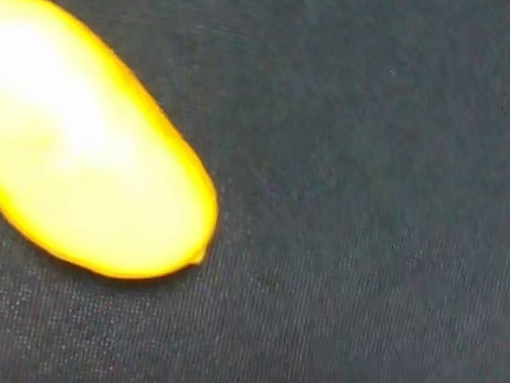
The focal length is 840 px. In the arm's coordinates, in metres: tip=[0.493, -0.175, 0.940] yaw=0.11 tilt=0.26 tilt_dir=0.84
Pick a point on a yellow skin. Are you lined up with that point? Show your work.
Yellow skin: at (50, 121)
Where the gripper would land: (131, 57)
Offset right in the image ≈ -0.029 m
Offset up in the image ≈ -0.009 m
Image right, in the arm's axes = (cos(yaw), sin(yaw)) = (cos(0.11), sin(0.11)) = (0.994, 0.110)
Image up, in the arm's axes = (-sin(yaw), cos(yaw)) = (-0.110, 0.994)
Move = offset right × image right + offset up × image up = -0.029 × (0.994, 0.110) + (-0.009) × (-0.110, 0.994) = (-0.028, -0.012) m
Target = tip + move = (0.493, -0.175) + (-0.028, -0.012) = (0.465, -0.187) m
Distance to move = √((-0.028)² + (-0.012)²) = 0.030 m
Lined up (within 0.02 m)? 0.030 ≥ 0.02, so no
